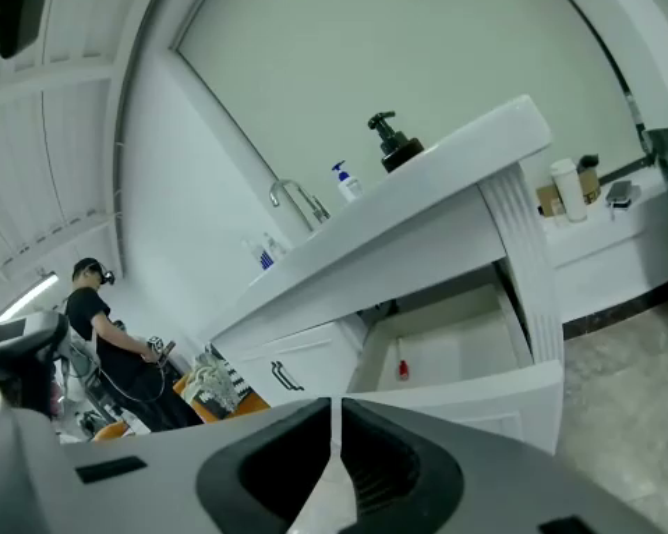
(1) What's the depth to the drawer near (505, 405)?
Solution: 4.0 inches.
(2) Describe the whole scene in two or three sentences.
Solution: The view is tilted and shows a white vanity with a faucet, pump bottles on top and an open drawer holding a small red and white item. A large mirror or pale panel is behind the counter, and a person in black wearing a cap and headgear stands at the left. The gripper's dark fingers are at the bottom of the frame.
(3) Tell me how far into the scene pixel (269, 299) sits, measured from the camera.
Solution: 14.1 inches.
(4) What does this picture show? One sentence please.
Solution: A tilted wrist-camera view of a white vanity with an open drawer, with a gripper in the foreground and a person standing in the background.
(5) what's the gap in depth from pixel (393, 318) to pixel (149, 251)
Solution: 56.7 inches.
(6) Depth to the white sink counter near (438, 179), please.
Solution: 6.9 inches.
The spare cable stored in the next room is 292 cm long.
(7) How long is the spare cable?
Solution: 292 cm
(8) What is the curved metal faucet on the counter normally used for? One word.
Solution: Washing
